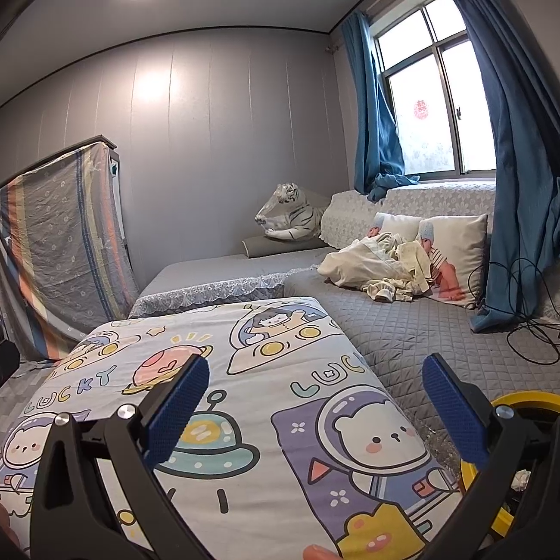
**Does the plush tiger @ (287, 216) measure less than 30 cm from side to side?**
Nope.

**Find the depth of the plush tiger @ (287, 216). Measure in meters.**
2.295 m.

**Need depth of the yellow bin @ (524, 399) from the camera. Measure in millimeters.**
288 mm.

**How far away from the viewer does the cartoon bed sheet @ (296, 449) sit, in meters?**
0.257 m.

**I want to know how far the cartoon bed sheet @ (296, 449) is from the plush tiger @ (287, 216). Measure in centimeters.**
218.6 cm.

